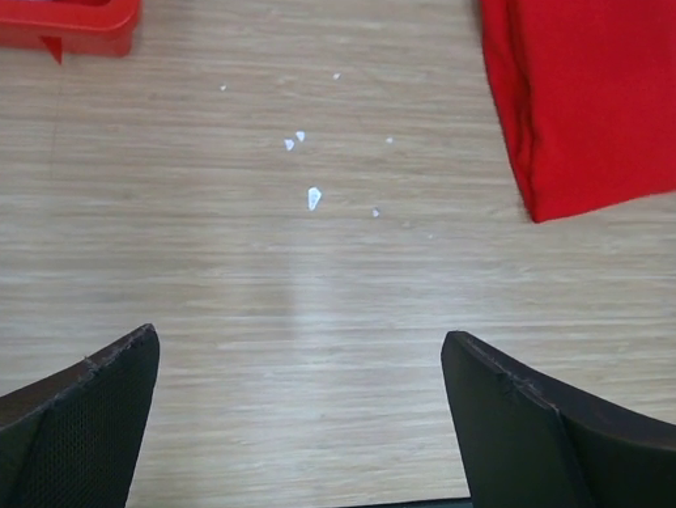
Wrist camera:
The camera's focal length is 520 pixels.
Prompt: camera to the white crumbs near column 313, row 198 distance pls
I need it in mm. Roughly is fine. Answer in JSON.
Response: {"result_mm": 367}

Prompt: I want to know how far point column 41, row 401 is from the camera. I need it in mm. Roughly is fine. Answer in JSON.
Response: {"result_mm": 86}

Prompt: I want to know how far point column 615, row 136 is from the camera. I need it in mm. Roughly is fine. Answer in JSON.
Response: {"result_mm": 403}

